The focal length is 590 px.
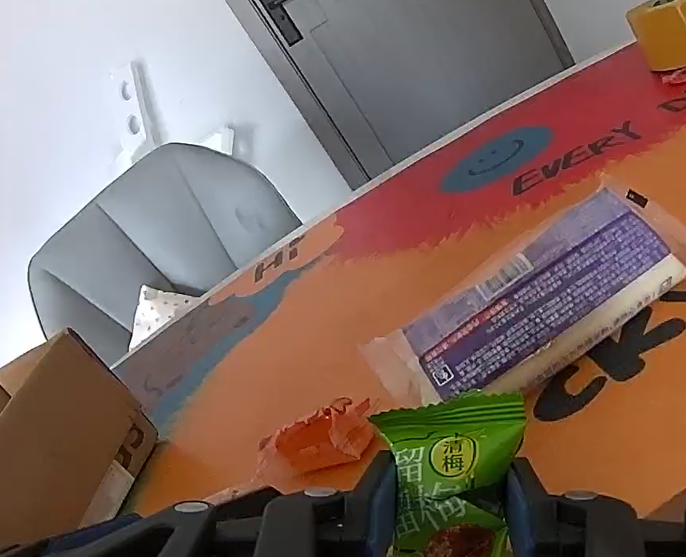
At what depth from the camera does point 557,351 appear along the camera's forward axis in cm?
20.5

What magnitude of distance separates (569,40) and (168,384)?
1.797 metres

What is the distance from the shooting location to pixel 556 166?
36.7cm

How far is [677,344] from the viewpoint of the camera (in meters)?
0.190

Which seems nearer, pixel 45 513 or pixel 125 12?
pixel 45 513

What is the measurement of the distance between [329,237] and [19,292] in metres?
2.092

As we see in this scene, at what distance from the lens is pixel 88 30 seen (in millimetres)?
1785

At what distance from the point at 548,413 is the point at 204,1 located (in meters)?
1.917

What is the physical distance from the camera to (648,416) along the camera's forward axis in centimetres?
17.4

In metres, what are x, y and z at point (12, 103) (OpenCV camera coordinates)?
(-1.223, -0.643, 1.862)

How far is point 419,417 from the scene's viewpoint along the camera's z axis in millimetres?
138

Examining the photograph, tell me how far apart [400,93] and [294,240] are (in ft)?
4.862

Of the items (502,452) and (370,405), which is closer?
(502,452)

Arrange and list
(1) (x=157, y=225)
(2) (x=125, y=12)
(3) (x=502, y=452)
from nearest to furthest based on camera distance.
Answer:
(3) (x=502, y=452) → (1) (x=157, y=225) → (2) (x=125, y=12)

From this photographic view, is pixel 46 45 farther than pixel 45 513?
Yes

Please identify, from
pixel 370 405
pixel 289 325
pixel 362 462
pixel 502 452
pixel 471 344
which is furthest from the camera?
pixel 289 325

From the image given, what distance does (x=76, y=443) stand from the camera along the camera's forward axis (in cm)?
33.0

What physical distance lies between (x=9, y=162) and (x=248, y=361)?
2.008m

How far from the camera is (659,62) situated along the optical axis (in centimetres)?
39.8

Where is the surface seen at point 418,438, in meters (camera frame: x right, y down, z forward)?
(0.017, 0.037, 0.134)

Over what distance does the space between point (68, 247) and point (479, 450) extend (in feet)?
3.284

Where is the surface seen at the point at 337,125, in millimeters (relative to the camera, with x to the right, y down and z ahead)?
(-30, -512, 1958)

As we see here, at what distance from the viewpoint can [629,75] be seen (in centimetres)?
43.3
